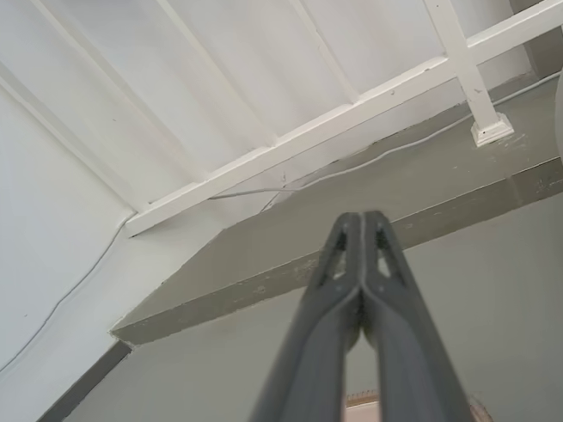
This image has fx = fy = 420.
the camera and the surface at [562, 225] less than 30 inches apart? Yep.
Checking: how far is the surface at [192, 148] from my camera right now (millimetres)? 1165 millimetres.
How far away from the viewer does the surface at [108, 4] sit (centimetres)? 99.9 centimetres.
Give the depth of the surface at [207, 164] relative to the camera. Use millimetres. 1184 millimetres.
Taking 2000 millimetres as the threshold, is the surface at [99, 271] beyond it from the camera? Nope.
